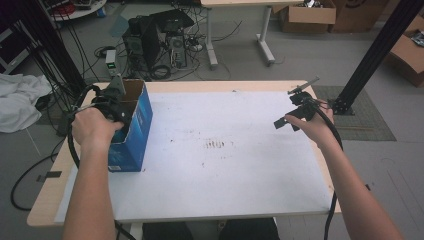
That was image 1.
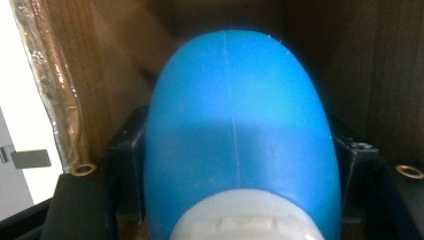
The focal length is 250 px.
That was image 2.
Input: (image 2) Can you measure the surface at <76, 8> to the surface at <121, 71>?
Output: 0.031 meters.
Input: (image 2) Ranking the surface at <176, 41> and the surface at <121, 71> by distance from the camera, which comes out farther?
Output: The surface at <176, 41>.
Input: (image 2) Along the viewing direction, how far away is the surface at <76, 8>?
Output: 0.071 meters.
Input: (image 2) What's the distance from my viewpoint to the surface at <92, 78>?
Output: 0.078 meters.
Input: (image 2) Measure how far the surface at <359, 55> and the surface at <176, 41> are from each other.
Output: 0.149 meters.
